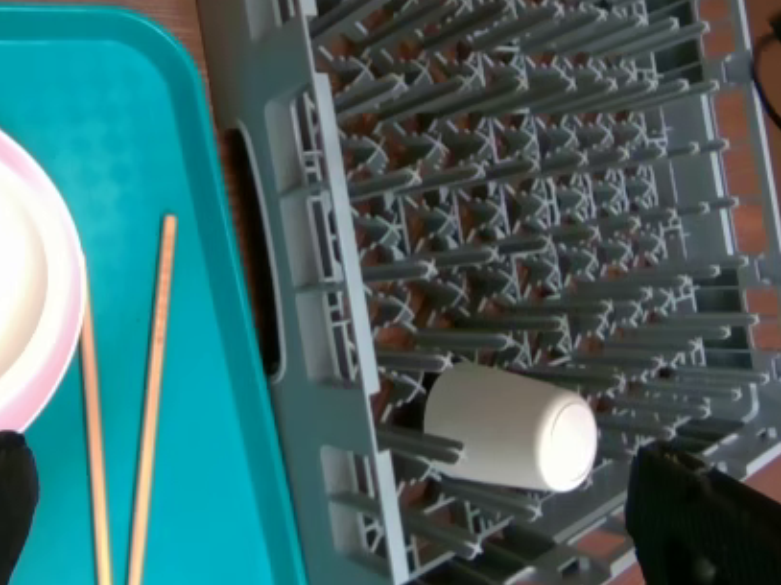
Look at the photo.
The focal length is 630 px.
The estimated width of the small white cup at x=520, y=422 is 0.064 metres.
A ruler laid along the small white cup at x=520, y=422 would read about 0.103 metres.
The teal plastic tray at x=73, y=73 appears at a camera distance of 0.339 metres.
